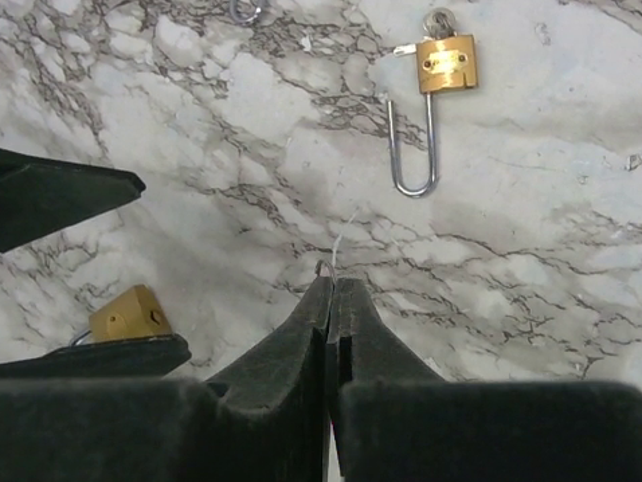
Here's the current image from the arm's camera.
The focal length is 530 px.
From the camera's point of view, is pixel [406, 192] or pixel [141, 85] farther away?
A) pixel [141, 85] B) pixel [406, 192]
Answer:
A)
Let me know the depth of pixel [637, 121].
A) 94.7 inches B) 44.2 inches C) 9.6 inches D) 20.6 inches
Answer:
C)
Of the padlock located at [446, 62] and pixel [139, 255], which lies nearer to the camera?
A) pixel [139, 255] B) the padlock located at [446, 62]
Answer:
B)
